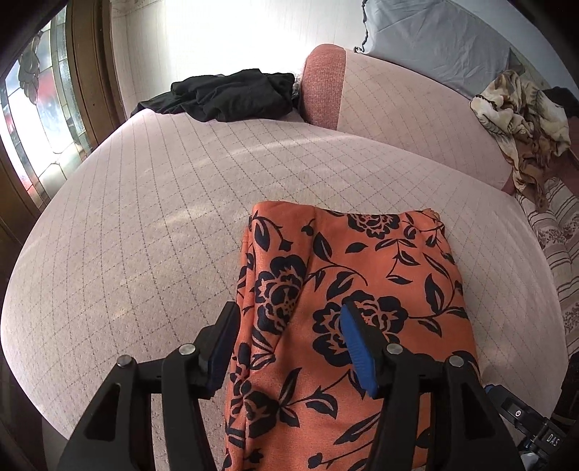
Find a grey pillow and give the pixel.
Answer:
(434, 44)

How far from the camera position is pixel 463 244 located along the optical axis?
0.294m

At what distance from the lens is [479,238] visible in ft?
1.012

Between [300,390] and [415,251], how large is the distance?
17.6 centimetres

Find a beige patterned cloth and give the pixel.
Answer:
(521, 116)

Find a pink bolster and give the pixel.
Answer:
(326, 87)

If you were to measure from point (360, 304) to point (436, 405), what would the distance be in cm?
12.4

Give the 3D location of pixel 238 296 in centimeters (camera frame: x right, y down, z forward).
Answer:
(-4.6, 4.2, 19.2)

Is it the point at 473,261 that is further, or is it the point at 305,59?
the point at 305,59

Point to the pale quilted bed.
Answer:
[145,225]

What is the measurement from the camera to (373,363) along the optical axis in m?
0.071

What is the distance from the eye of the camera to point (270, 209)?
0.206 metres

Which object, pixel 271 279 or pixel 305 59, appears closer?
pixel 271 279

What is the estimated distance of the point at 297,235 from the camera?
20.0cm

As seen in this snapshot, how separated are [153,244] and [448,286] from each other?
0.336m

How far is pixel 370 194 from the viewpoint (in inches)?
13.02

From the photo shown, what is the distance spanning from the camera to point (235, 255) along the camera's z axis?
0.241 meters

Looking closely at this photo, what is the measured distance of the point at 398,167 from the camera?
40.1 centimetres

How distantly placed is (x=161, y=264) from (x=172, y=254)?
0.68 inches

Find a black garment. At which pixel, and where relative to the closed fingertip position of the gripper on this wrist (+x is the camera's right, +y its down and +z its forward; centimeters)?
(232, 94), offset (-12.4, -37.1, 25.4)

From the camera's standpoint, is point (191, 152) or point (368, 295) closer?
point (368, 295)

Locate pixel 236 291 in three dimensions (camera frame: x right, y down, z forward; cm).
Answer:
(-5.4, 4.2, 21.7)
